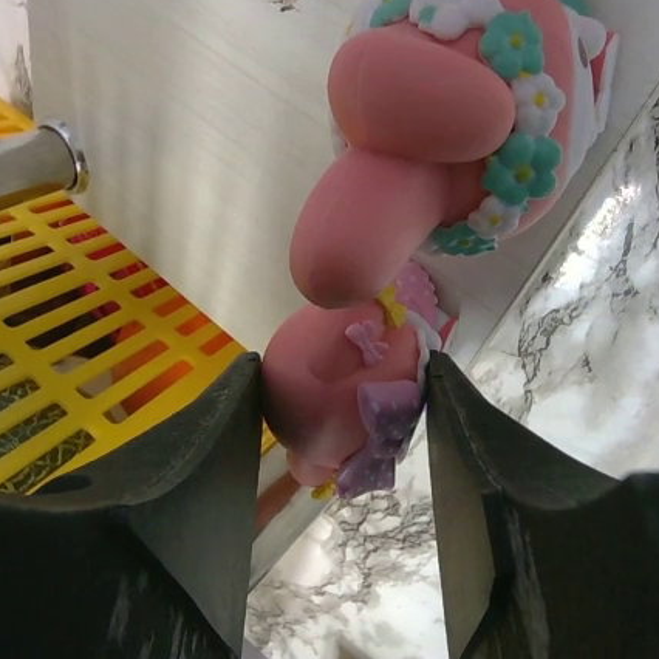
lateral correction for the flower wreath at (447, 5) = Right.
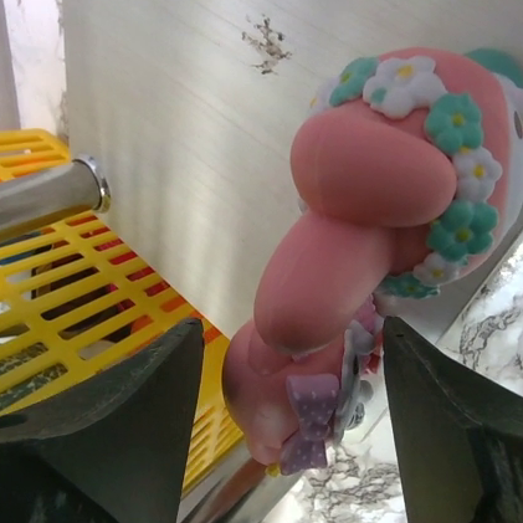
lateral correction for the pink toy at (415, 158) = Right.
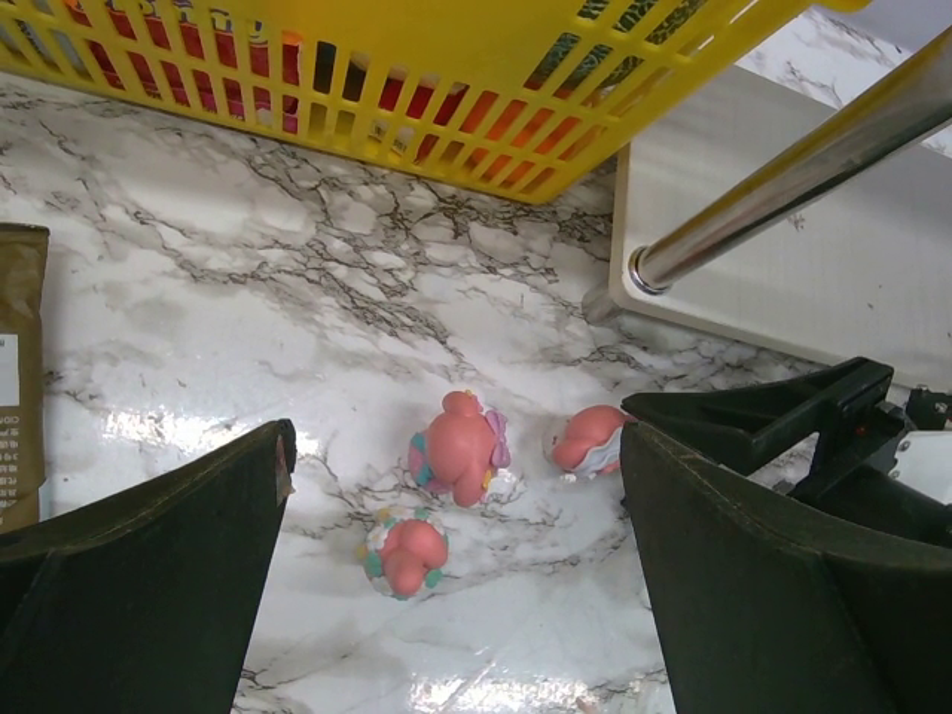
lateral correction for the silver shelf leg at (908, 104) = Right.
